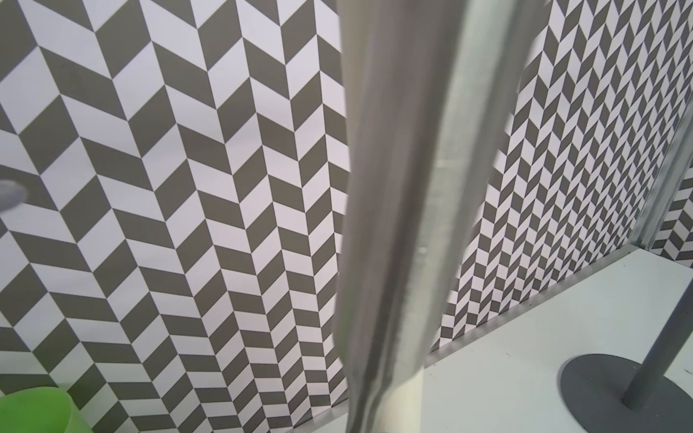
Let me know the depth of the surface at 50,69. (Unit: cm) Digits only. 18.3
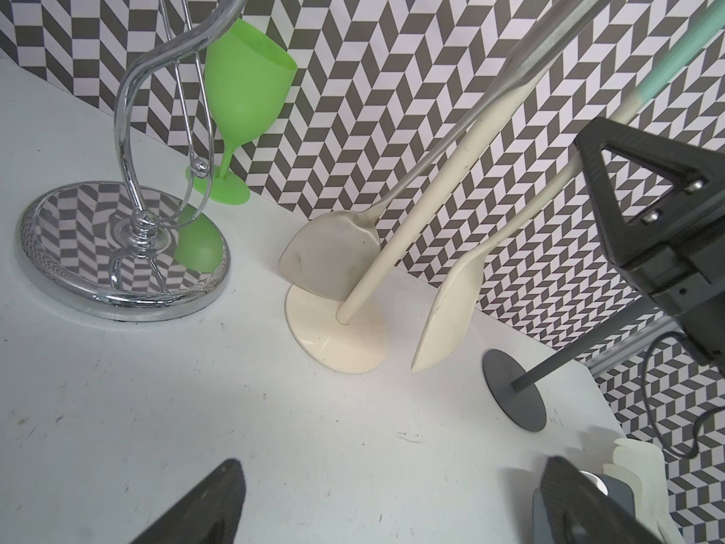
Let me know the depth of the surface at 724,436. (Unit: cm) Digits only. 53.6
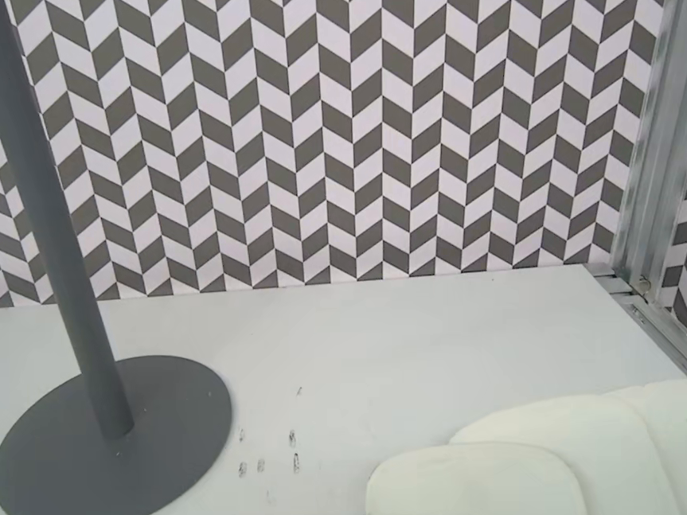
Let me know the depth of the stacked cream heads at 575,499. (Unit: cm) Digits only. 26.7
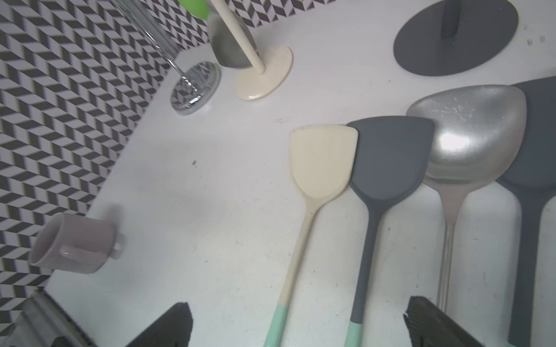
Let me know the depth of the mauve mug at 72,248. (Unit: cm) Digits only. 38.5
